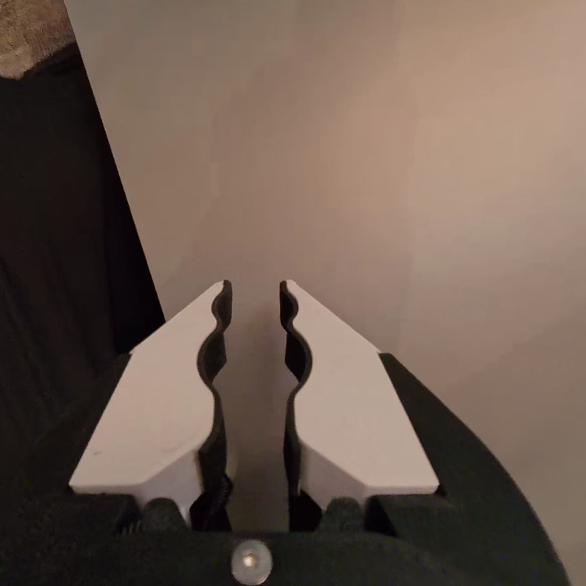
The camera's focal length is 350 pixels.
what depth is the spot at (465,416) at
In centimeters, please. 16.7 cm
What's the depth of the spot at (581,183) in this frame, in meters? 0.179 m
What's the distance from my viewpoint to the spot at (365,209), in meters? 0.179 m
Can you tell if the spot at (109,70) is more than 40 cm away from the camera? no
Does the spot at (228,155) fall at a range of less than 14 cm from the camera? no
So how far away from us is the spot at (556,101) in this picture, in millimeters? 184 mm
